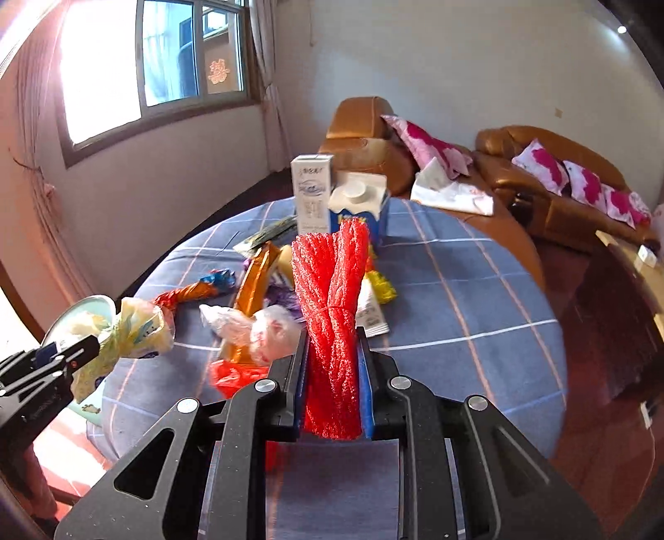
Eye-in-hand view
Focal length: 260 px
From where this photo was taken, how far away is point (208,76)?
Roughly 1397mm.

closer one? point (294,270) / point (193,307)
Point (294,270) is the nearer one.

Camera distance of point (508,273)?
Approximately 302mm.

